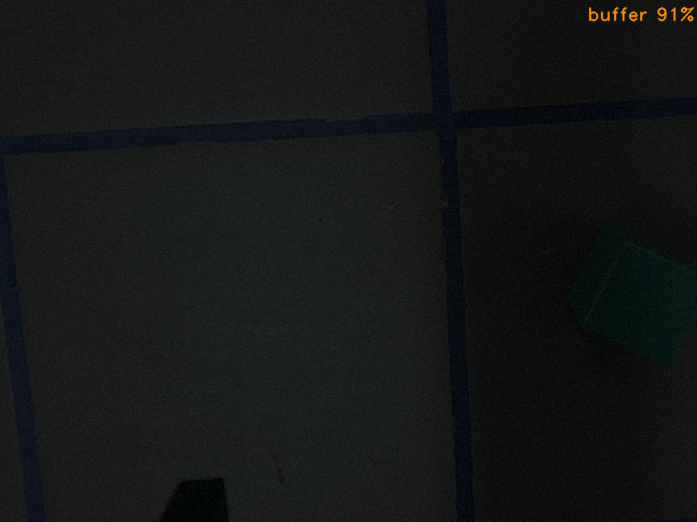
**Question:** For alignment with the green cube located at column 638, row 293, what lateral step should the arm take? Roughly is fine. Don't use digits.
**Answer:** Right by nine centimetres.

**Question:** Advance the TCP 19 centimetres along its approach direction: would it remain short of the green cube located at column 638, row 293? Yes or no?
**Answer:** Yes.

